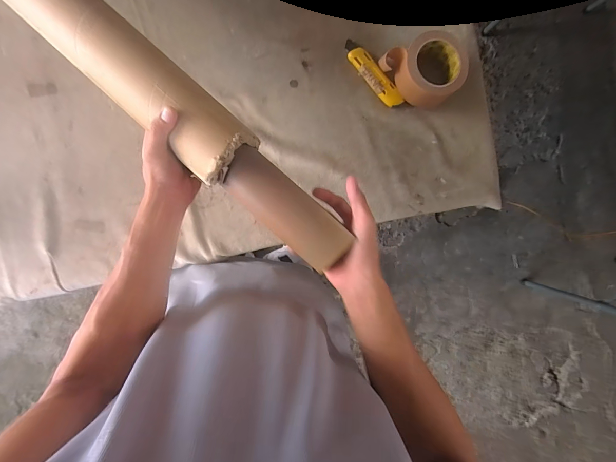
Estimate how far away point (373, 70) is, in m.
0.536
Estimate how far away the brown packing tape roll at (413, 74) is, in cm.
52.6
